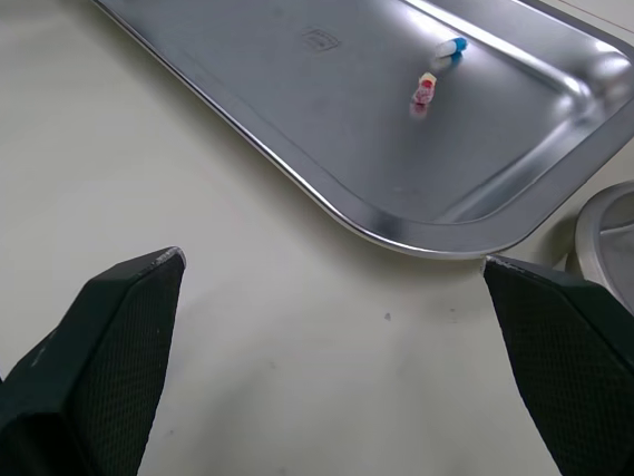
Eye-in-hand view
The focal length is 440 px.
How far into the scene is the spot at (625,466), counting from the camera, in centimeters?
It's about 6.2 cm away.

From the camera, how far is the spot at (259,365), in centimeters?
Maybe 13.3 cm.

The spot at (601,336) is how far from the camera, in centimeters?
The camera is 6.6 cm from the spot at (601,336).

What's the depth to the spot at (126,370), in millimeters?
The depth is 67 mm.

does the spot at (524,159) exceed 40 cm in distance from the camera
No.

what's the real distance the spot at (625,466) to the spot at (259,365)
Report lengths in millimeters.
Looks like 95 mm.

